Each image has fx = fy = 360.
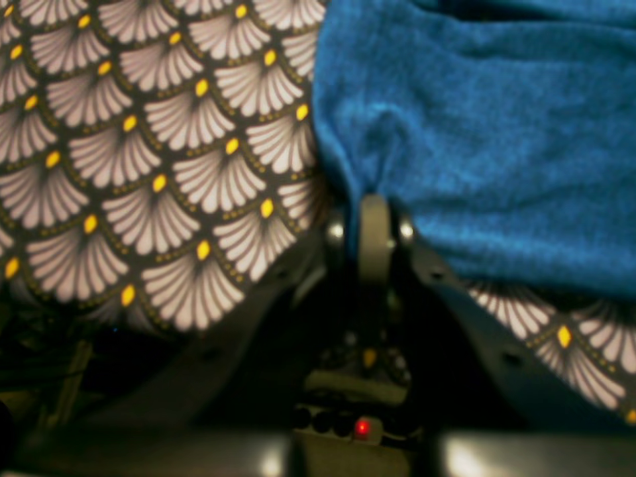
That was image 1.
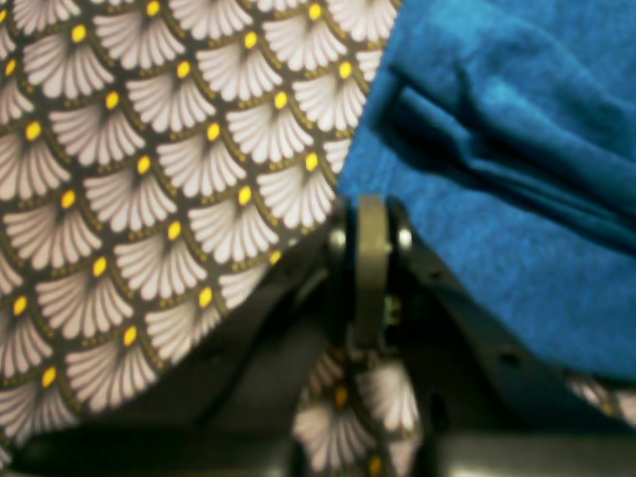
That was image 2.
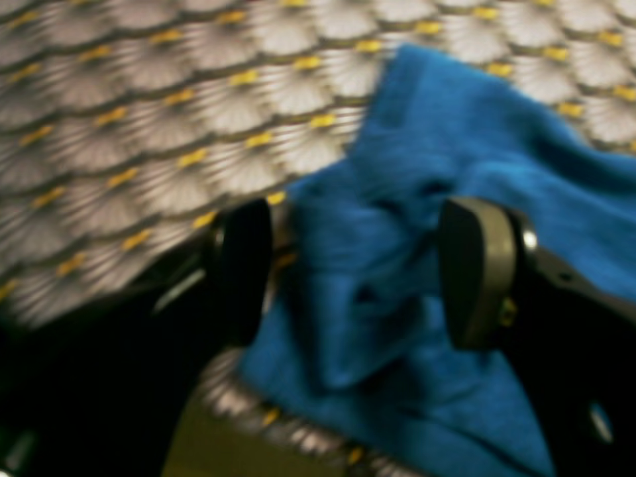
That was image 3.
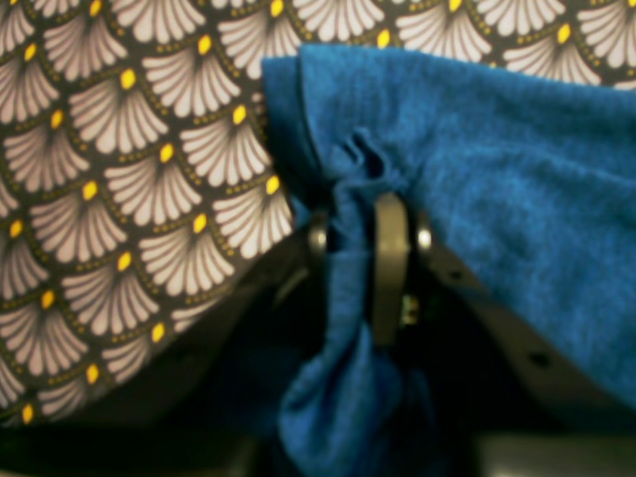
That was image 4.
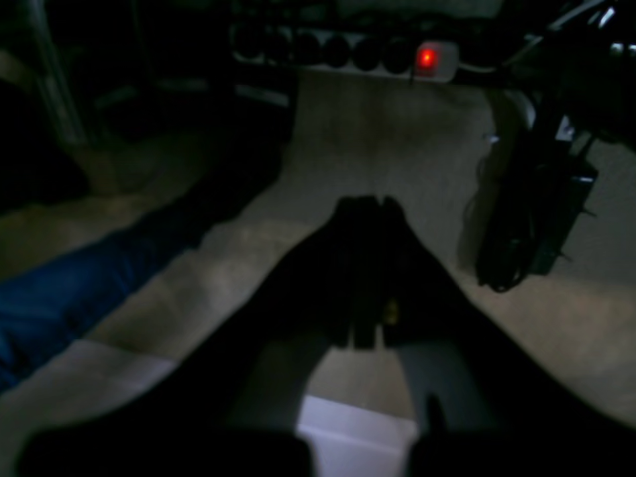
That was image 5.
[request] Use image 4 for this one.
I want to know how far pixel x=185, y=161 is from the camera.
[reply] 12.5 cm
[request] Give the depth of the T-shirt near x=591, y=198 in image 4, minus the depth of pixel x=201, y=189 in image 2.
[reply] -3.9 cm
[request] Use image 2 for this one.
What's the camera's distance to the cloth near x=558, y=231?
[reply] 12.5 cm
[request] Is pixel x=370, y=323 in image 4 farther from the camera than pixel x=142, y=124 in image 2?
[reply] no
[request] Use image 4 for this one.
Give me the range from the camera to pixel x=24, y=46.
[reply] 13.3 cm
